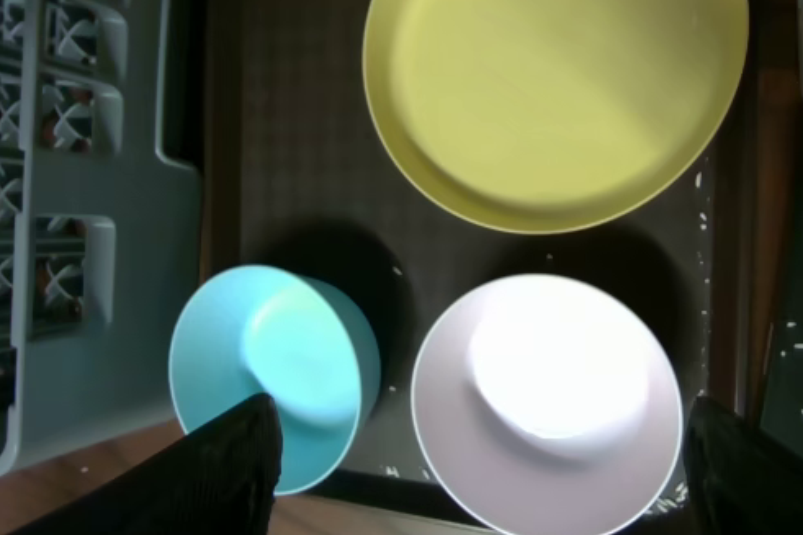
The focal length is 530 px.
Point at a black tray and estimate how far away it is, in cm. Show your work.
Position in the image: (314, 210)
Opposite edges: (205, 234), (745, 246)
Apparent span = √((745 − 205)² + (246 − 234)²) = 540 px
Actual span ≈ 30.6 cm
Distance from the camera = focal length × actual span / apparent span = 530 × 30.6 / 540 = 30.0 cm
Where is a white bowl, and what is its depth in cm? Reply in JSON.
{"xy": [548, 416], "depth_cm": 27.2}
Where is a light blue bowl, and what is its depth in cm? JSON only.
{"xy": [272, 337], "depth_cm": 32.1}
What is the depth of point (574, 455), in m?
0.265
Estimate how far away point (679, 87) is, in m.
0.249
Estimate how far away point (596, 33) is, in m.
0.261
